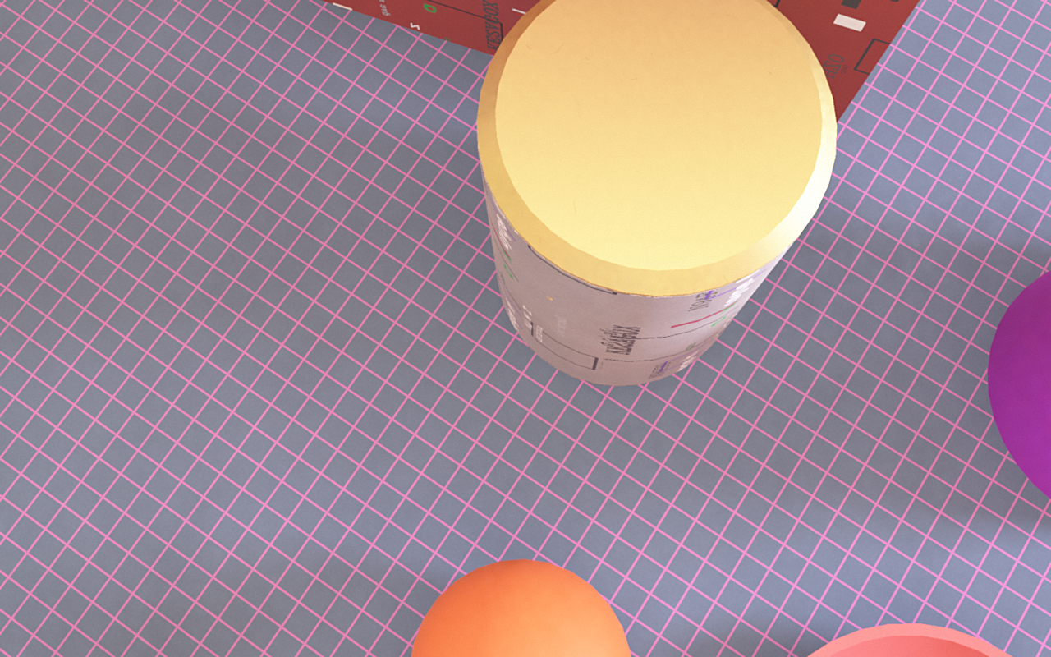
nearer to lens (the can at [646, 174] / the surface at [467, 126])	The can at [646, 174]
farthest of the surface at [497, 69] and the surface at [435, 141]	The surface at [435, 141]
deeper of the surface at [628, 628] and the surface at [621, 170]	The surface at [628, 628]
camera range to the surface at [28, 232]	31 centimeters
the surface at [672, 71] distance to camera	20 centimeters
